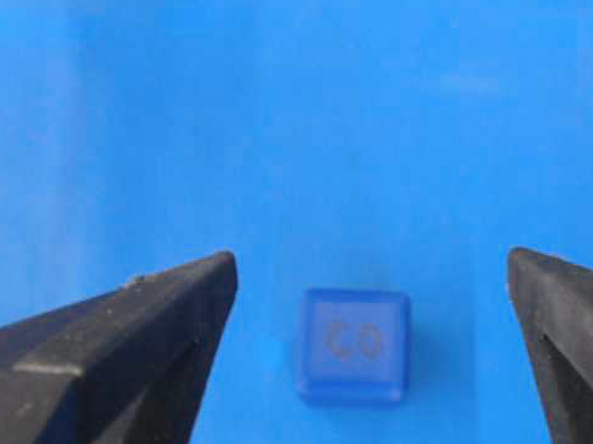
width of the blue block?
=> Around 3.8 centimetres, I'd say.
Can you tell how far the blue block is from the camera?
=> The camera is 28.1 centimetres from the blue block.
